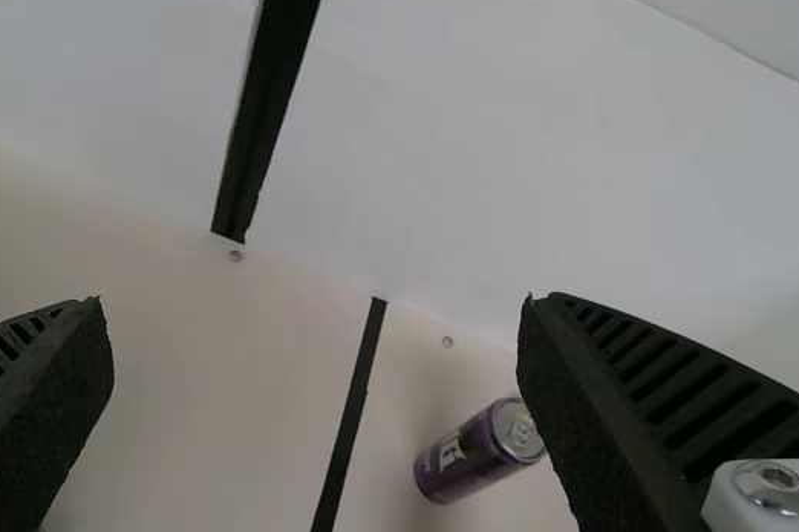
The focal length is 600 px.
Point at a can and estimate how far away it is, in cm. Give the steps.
Pixel: (498, 442)
Opposite edges: (461, 425), (490, 483)
Size in pixels = √((490 - 461)² + (483 - 425)²) = 65 px
True size ≈ 5.3 cm
Depth = focal length × true size / size in pixels = 600 × 5.3 / 65 = 48.9 cm
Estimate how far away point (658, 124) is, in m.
0.442
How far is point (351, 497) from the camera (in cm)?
55.7
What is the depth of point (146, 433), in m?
0.527
